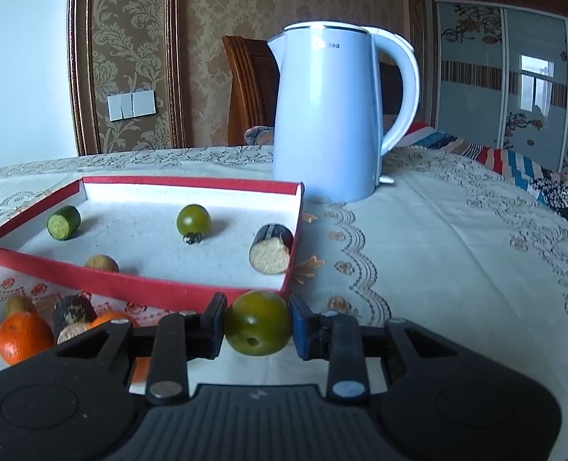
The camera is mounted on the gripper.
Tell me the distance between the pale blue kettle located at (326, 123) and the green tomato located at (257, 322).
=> 307 millimetres
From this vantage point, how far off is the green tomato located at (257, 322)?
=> 121 millimetres
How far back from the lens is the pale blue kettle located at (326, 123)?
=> 369 millimetres
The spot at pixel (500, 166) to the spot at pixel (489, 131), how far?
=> 1797 millimetres
